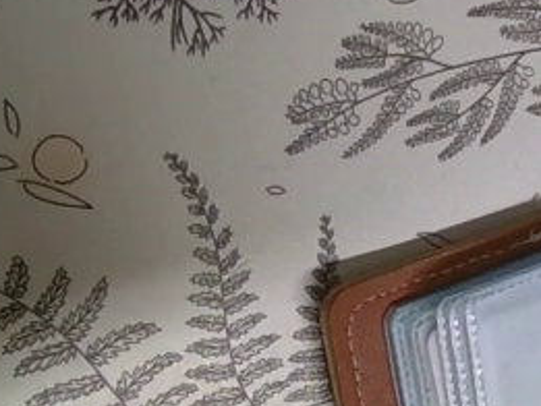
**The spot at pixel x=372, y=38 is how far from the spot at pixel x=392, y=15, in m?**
0.005 metres

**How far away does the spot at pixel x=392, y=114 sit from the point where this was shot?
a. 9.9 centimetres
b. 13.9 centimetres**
b

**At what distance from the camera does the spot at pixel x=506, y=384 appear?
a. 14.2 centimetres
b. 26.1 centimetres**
a

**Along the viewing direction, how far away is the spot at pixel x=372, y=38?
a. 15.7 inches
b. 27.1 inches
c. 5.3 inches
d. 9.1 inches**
c

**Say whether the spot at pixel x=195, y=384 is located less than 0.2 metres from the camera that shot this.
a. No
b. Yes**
b

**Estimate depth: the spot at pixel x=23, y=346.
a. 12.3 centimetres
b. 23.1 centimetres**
a

